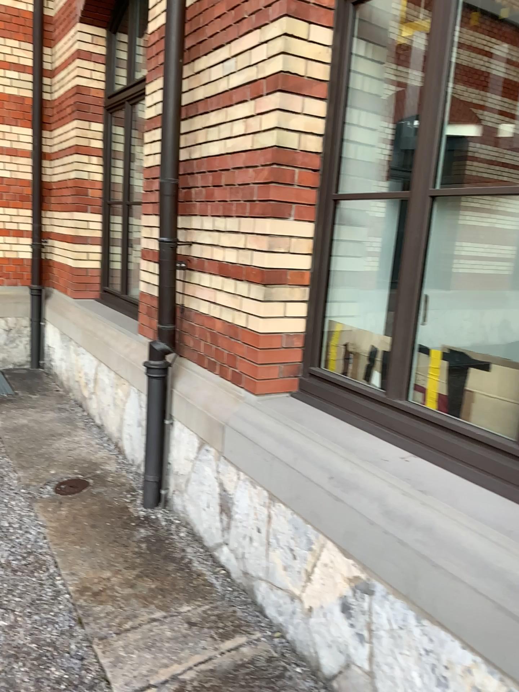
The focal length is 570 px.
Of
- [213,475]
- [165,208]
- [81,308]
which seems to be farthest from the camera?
[81,308]

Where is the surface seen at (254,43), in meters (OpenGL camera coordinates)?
(-0.02, 1.29, -2.51)

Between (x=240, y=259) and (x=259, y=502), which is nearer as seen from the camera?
(x=259, y=502)

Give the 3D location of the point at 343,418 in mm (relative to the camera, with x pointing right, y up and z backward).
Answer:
(346, -329, -2342)

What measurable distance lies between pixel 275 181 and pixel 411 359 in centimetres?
96

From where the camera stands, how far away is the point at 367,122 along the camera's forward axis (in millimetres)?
2643

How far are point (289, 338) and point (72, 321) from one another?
112 inches

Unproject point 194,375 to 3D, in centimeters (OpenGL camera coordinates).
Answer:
(-34, -20, -301)

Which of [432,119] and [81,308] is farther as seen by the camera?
[81,308]

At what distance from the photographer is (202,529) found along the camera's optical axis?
281 cm

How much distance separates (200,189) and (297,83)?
0.75 m

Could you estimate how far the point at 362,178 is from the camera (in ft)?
8.87

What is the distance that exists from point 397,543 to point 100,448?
2.67 meters

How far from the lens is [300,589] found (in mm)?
2105

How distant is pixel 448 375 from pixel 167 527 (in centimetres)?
171

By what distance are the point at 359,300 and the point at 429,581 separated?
153 cm

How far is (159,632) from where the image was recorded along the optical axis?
7.27 ft

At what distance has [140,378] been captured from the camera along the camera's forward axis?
3.66 meters

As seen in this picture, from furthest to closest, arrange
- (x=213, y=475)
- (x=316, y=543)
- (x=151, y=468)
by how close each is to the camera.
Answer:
(x=151, y=468)
(x=213, y=475)
(x=316, y=543)

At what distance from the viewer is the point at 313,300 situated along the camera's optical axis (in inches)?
101

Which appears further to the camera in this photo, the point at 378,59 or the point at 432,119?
the point at 378,59

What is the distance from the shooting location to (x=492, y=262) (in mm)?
2350

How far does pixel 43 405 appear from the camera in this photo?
473 centimetres
